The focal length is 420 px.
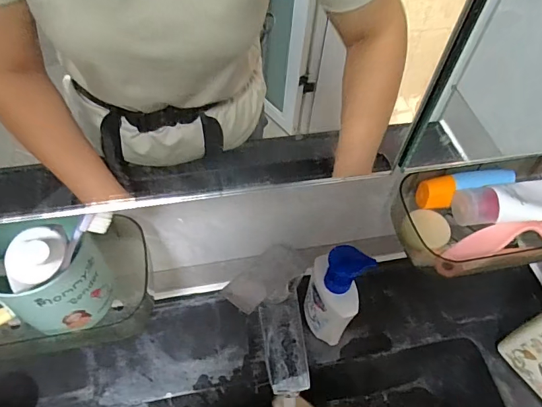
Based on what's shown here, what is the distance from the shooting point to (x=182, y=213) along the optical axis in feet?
1.410

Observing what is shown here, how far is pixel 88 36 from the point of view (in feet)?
1.476

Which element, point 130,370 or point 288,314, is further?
point 130,370

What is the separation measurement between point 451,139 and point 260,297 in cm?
57.3

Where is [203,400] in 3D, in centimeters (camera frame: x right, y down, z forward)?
(-8.2, 24.0, 52.0)

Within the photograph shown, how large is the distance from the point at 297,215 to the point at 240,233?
68mm

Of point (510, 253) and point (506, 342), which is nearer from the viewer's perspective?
point (510, 253)

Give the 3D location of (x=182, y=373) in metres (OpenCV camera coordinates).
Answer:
(-0.106, 0.204, 0.509)

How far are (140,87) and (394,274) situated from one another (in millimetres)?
416

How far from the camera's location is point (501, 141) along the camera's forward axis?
0.654 metres

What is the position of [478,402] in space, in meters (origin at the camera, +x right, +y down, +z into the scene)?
(0.267, 0.255, 0.546)

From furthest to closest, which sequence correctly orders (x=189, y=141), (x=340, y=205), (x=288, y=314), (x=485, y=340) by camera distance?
(x=189, y=141) → (x=485, y=340) → (x=340, y=205) → (x=288, y=314)

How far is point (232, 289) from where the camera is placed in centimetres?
36.2

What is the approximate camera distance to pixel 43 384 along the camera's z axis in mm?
501

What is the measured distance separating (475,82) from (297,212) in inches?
16.66

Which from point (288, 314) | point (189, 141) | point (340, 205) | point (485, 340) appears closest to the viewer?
point (288, 314)

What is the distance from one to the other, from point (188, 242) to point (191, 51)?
21.9 cm

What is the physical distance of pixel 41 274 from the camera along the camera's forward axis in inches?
9.84

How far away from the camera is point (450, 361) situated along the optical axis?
0.581 m

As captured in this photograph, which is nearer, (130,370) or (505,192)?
(505,192)

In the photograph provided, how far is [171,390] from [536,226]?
440 mm

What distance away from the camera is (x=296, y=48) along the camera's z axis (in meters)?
1.649

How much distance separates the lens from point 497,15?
62.7 centimetres
